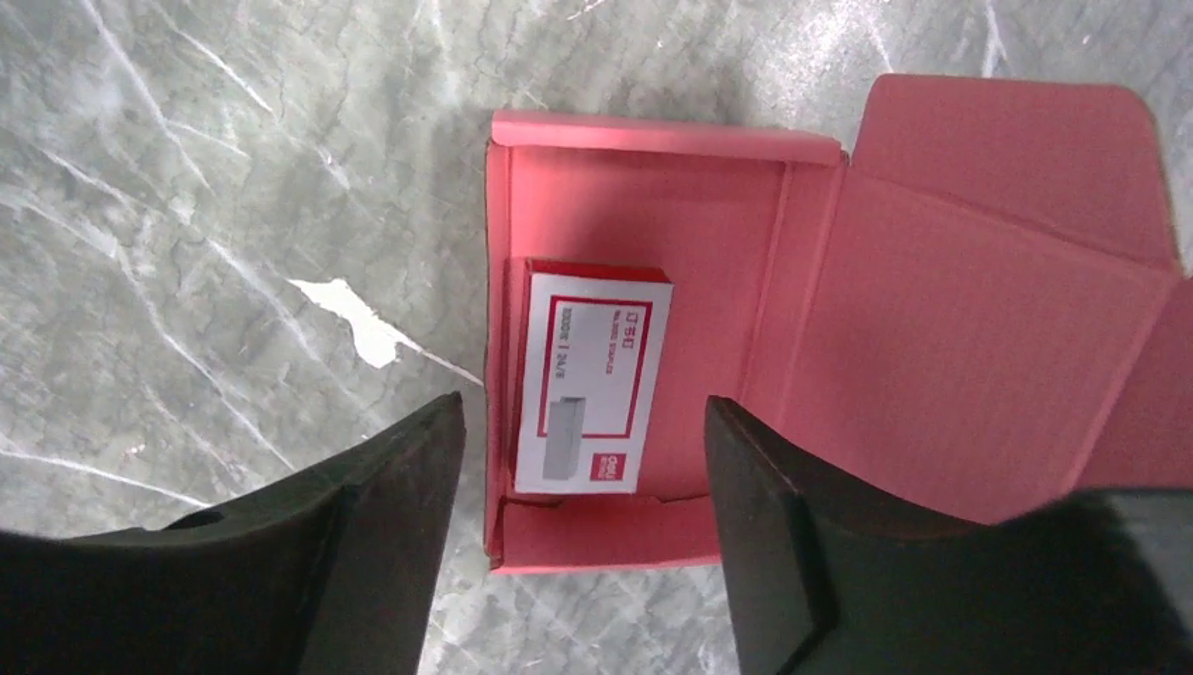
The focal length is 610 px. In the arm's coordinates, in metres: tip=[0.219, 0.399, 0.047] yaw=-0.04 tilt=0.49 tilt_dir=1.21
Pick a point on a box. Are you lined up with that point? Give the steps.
Box: at (598, 305)
Where the gripper would land: (575, 376)
Error right in the image: about 0.006 m
Error up in the image: about 0.020 m
Image right, in the arm's axes = (cos(yaw), sin(yaw)) = (cos(-0.04), sin(-0.04)) = (0.999, -0.040)
Image up, in the arm's axes = (-sin(yaw), cos(yaw)) = (0.040, 0.999)
Move = error right * image right + error up * image up = 0.006 * (0.999, -0.040) + 0.020 * (0.040, 0.999) = (0.007, 0.020) m
New position = tip + move = (0.219, 0.399) + (0.007, 0.020) = (0.226, 0.419) m
Length of the move = sqrt(0.007^2 + 0.020^2) = 0.021 m
Lined up (within 0.02 m)? 0.021 >= 0.02, so no
